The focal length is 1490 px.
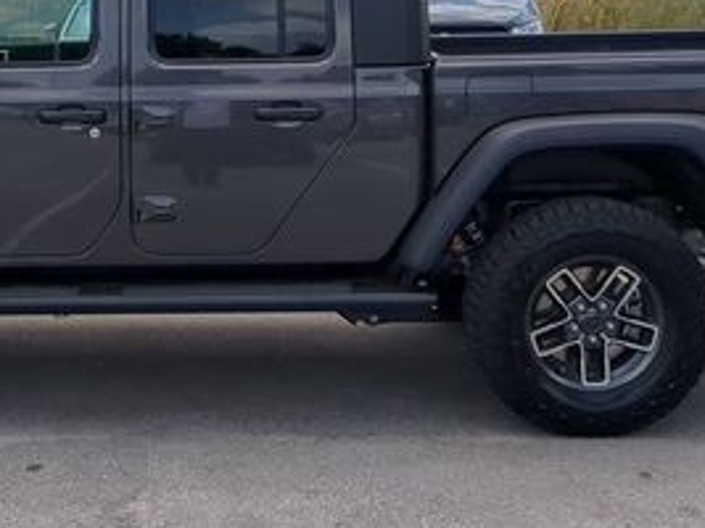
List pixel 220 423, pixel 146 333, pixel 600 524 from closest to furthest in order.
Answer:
pixel 600 524 → pixel 220 423 → pixel 146 333

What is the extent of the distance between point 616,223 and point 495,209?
538 millimetres

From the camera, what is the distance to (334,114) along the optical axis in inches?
209

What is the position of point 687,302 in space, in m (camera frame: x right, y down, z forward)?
(1.17, 0.13, 5.43)

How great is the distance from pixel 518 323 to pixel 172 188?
1314 mm

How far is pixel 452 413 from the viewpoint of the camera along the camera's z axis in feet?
19.1

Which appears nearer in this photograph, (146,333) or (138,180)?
(138,180)

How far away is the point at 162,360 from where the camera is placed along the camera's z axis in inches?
254

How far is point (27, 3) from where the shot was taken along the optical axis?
17.5 ft

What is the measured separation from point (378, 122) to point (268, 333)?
6.10 ft

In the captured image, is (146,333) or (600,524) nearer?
(600,524)

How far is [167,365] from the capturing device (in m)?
6.38

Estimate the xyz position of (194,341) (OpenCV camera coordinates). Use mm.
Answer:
(-720, 355, 6767)

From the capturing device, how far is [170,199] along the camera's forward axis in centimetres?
532

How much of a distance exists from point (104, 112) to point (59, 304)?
71 cm

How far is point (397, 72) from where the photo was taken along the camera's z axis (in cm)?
536

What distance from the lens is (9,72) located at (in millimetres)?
5251

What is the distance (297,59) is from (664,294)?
154 cm

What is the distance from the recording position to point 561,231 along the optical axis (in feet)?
17.7

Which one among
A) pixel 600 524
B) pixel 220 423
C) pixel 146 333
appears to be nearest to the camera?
pixel 600 524

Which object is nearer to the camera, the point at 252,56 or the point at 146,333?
the point at 252,56

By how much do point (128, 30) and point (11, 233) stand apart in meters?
0.85

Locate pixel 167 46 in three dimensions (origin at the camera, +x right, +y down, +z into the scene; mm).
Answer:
(-665, -787, 5325)
